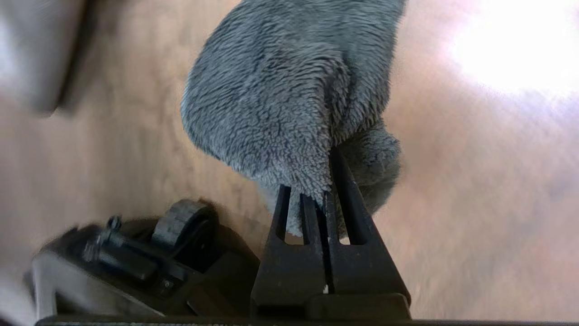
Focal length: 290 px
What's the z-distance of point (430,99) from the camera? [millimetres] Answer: approximately 367 millimetres
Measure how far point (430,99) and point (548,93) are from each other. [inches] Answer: approximately 5 inches
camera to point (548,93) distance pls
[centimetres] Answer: approximately 32 centimetres
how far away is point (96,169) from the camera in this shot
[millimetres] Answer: approximately 661 millimetres
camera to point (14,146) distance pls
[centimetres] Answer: approximately 72 centimetres
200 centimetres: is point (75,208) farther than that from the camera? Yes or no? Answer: no
